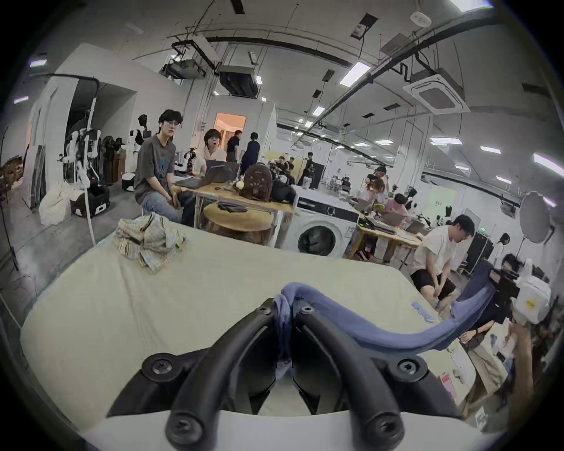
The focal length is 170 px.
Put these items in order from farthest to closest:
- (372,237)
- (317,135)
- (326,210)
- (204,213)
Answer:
1. (317,135)
2. (372,237)
3. (204,213)
4. (326,210)

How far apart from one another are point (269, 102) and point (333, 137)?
3.783 meters

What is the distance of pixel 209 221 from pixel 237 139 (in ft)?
12.755

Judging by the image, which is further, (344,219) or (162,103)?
(162,103)

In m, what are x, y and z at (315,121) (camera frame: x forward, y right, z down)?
(6.559, 1.486, -4.778)

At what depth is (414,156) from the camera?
4.801 m

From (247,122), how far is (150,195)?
17.094 feet

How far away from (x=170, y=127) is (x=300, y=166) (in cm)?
602.5

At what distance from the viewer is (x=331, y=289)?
760 mm

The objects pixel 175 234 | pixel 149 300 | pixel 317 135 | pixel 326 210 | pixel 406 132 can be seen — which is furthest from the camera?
pixel 317 135

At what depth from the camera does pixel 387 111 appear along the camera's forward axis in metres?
5.507

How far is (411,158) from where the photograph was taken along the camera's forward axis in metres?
4.862

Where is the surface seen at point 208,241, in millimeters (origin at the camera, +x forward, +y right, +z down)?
(863, -409, 86)

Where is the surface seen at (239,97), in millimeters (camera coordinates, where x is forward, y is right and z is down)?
(4662, -1514, -4567)

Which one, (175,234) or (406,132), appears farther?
(406,132)

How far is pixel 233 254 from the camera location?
0.831 m

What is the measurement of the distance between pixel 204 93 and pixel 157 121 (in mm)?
1869

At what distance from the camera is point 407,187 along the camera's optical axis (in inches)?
206.45

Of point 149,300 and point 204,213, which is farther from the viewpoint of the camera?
point 204,213

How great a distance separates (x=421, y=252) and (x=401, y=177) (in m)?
5.523

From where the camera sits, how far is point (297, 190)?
4.793ft

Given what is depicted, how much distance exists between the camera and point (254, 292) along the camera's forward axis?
0.624 m

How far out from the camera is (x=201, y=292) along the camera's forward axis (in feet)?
1.747
